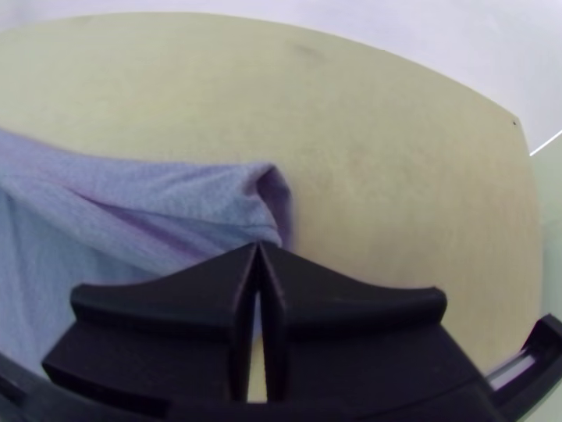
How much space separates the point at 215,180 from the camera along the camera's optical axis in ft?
0.50

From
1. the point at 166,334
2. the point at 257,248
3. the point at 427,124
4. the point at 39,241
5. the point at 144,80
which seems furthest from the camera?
the point at 427,124

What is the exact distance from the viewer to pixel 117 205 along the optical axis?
0.484ft

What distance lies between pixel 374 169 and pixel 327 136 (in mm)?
43

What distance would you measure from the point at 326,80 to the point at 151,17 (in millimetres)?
212

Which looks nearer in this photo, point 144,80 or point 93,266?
point 93,266

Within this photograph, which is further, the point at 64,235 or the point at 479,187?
the point at 479,187

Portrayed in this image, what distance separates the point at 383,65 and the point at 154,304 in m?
0.28

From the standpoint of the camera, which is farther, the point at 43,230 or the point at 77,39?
the point at 77,39

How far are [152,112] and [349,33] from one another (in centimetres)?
31.1

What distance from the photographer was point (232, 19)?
224 mm

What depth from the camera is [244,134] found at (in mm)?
186

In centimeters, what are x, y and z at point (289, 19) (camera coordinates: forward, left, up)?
(28.5, -1.6, 24.8)

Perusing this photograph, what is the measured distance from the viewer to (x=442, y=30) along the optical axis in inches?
10.80

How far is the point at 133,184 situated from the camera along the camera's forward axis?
0.503 feet

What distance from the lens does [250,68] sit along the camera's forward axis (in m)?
0.20

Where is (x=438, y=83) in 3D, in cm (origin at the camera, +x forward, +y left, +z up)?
(23.3, -17.7, 13.2)

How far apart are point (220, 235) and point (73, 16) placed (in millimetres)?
383

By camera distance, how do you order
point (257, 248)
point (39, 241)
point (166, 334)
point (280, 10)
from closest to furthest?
point (166, 334) → point (257, 248) → point (39, 241) → point (280, 10)

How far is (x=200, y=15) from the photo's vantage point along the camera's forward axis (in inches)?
8.76

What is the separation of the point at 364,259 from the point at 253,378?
0.10 metres

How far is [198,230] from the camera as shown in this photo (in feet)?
0.49

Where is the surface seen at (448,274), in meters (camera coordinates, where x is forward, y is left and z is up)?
(0.174, -0.129, -0.052)
